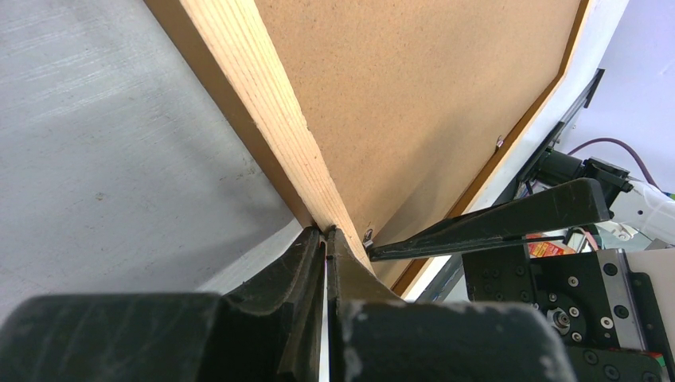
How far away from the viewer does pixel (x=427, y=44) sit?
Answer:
159 mm
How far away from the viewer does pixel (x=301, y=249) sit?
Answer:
112 mm
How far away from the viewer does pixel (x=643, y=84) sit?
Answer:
687 mm
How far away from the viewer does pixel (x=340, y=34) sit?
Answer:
118 mm
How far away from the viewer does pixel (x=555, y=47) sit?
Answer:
323 mm
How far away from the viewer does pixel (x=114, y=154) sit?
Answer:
87 mm
